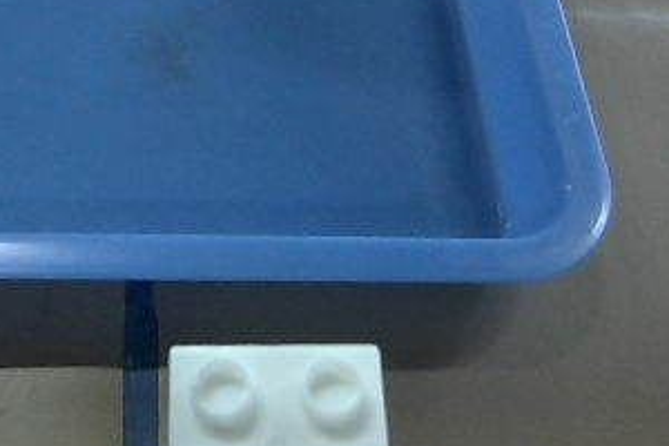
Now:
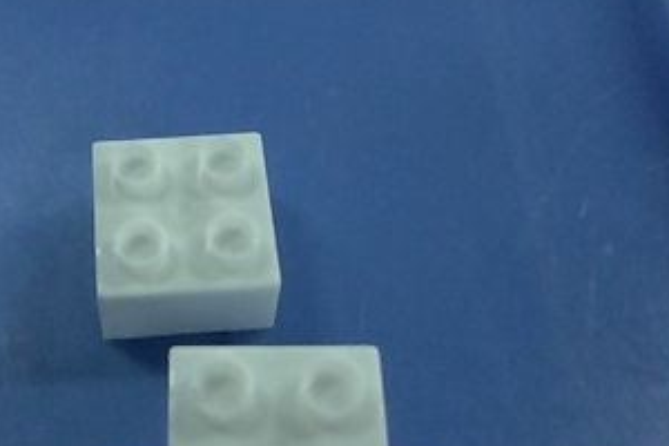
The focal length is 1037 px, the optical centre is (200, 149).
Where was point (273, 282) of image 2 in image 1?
out of view
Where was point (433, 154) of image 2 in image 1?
out of view
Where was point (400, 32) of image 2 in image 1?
out of view
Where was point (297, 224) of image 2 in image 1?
out of view
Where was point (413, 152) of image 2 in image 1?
out of view
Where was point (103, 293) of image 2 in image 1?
out of view
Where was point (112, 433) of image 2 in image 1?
out of view
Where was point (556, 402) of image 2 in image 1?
out of view
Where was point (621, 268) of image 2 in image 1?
out of view
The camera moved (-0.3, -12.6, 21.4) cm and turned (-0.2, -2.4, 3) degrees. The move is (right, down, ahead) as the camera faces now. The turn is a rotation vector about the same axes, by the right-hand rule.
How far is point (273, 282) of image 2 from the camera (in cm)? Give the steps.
Match in image 1: out of view, so can't triangulate
Depth ≈ 17.9 cm
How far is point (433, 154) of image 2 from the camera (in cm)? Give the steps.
Match in image 1: out of view, so can't triangulate
Depth ≈ 21.8 cm
